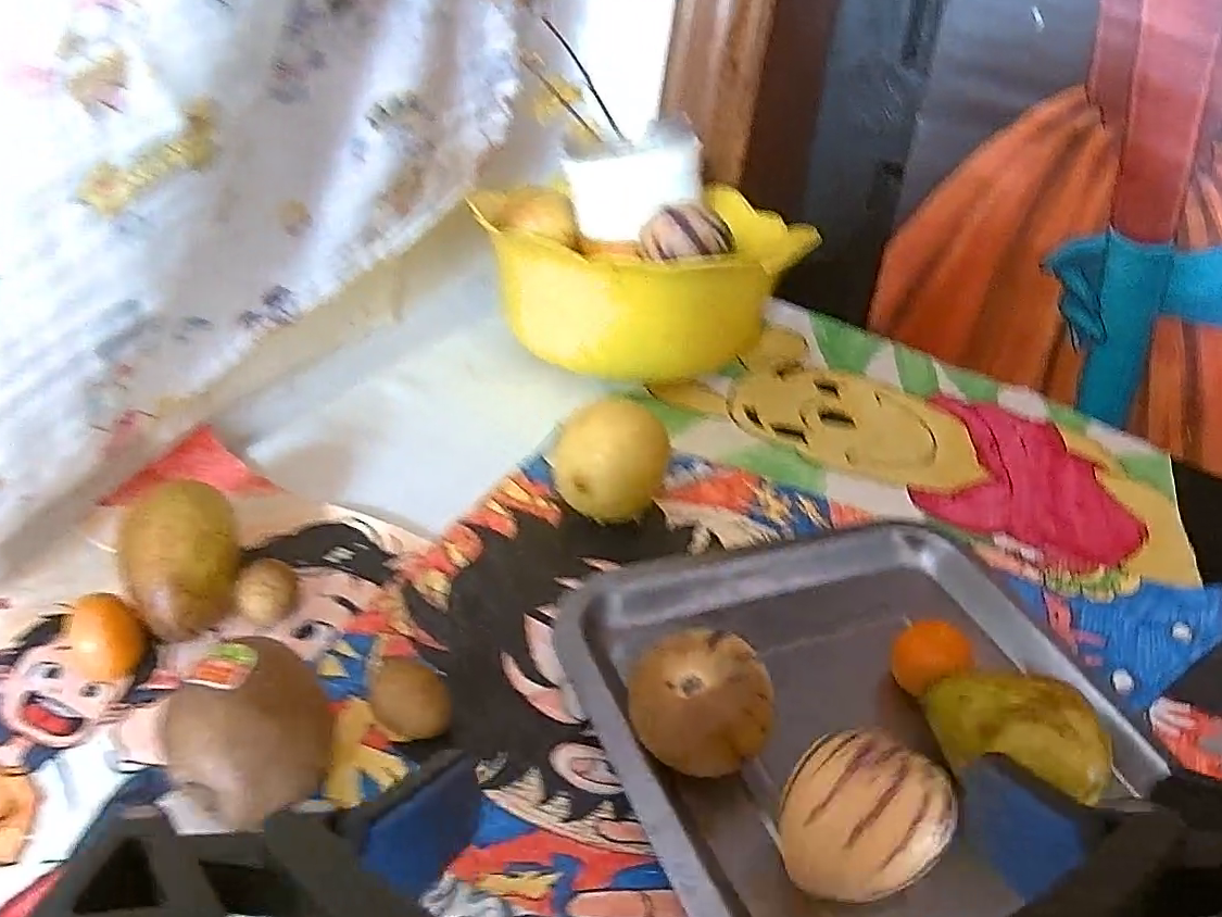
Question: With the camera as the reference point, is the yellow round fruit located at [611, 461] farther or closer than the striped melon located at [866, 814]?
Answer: farther

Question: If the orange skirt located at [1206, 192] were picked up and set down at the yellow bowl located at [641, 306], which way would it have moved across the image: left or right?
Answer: left

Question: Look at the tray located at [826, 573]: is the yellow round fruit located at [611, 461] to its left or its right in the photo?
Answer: left

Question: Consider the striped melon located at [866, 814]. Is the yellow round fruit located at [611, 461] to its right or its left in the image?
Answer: left

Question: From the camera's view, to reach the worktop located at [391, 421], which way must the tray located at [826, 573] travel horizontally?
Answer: left

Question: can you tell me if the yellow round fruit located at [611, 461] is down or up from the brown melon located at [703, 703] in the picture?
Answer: up

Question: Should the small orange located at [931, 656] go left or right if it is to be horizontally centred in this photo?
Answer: left

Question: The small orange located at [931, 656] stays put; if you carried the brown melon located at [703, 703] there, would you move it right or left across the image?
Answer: right

